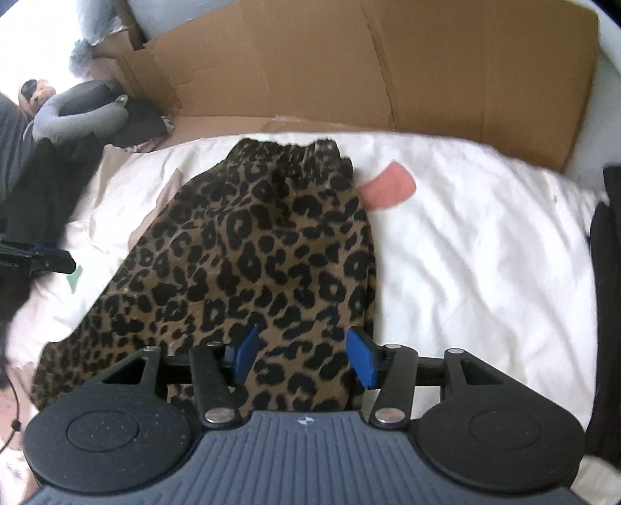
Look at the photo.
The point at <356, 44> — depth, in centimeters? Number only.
25.6

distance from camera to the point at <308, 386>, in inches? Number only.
6.8

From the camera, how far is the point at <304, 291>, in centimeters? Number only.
21.8

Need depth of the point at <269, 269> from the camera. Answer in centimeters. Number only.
22.1

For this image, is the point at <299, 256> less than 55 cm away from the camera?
Yep.

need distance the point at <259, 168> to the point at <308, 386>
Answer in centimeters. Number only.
19.4

